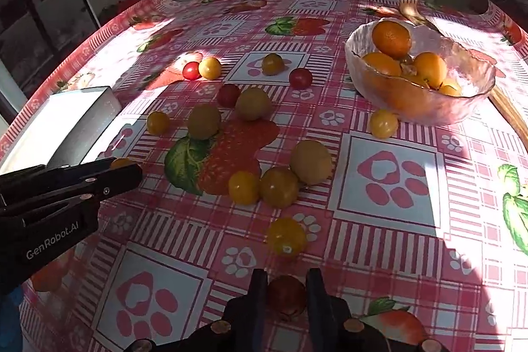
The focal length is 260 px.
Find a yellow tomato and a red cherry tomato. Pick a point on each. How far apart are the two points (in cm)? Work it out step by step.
Yellow tomato: pixel (286, 237), depth ≈ 13.1 cm
Red cherry tomato: pixel (286, 296), depth ≈ 11.3 cm
Offset across the image ≈ 2.5 cm
Depth offset = 13.1 − 11.3 = 1.8 cm
Total distance = √(offset across the image² + depth offset²) = √(2.5² + 1.8²) = 3.1 cm
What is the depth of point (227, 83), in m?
0.229
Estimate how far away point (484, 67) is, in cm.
14.1
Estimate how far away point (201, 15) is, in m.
0.381
